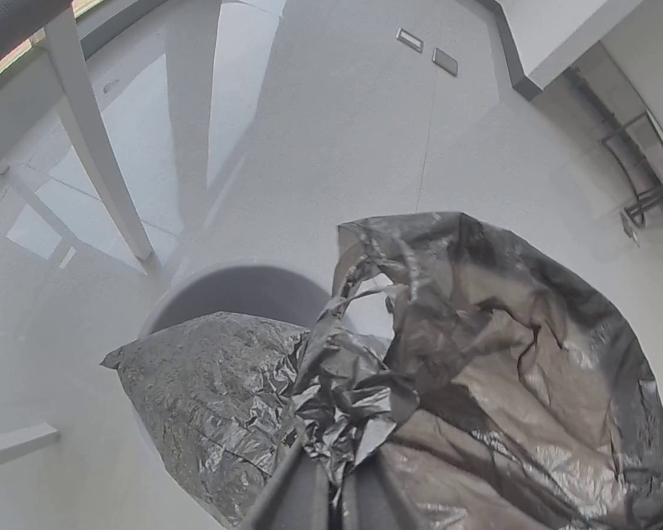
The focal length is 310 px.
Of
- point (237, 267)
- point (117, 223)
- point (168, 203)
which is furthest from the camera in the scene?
point (168, 203)

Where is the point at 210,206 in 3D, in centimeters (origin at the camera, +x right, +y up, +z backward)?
(-22.7, 11.1, -54.7)

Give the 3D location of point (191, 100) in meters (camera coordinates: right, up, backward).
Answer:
(-0.315, 0.372, -0.605)

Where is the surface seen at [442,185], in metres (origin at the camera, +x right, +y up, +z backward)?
(0.302, 0.217, -0.796)

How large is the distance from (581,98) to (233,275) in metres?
3.06

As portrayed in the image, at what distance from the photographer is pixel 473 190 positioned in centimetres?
84.3

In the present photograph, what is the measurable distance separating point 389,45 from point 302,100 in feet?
1.77

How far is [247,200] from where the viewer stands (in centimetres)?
57.8

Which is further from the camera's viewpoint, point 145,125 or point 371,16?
point 371,16

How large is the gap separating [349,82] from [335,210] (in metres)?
0.45

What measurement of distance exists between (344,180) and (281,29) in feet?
1.88

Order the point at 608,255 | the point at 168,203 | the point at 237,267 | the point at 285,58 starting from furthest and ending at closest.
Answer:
the point at 608,255 → the point at 285,58 → the point at 168,203 → the point at 237,267

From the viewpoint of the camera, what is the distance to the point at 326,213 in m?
0.63

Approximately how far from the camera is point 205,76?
2.098 feet

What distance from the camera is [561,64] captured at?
1.07 metres

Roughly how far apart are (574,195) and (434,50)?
888 mm

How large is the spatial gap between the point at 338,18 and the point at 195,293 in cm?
113.5

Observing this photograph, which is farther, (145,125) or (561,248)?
(561,248)

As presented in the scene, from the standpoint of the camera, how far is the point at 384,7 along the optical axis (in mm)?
1095

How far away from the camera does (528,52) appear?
1236 millimetres

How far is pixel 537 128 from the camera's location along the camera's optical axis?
1.22m

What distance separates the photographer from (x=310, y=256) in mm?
589

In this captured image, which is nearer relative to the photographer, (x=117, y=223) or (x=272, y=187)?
(x=117, y=223)
